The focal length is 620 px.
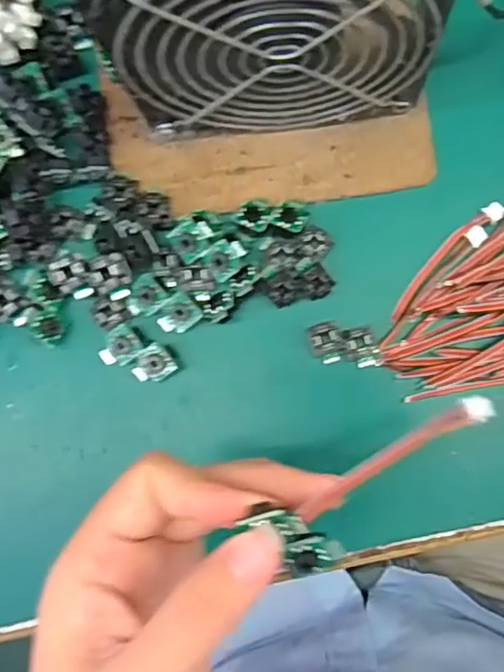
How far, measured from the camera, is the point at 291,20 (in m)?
0.214

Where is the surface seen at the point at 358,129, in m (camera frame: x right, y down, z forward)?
(0.052, -0.096, 0.291)

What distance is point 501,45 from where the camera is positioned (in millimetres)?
282

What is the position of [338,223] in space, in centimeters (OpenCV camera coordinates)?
(4.4, -5.3, 29.7)

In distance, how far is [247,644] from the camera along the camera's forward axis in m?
0.401

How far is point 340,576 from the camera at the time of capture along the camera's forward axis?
428mm

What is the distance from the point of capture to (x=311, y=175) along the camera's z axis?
28.8cm

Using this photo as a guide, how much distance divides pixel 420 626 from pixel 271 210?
283 millimetres

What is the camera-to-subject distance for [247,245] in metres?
0.286

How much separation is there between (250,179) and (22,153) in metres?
0.098

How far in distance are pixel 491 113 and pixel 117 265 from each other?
186 mm

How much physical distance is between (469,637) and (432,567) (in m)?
0.056

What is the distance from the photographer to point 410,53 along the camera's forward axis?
234mm

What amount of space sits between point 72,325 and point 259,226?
95mm

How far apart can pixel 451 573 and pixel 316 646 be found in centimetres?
11.5

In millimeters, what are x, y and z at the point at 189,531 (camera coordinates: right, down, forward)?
(-18, 63, 201)

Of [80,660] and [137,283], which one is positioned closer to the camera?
[80,660]

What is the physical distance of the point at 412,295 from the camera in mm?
280

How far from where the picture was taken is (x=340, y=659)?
37.3 cm
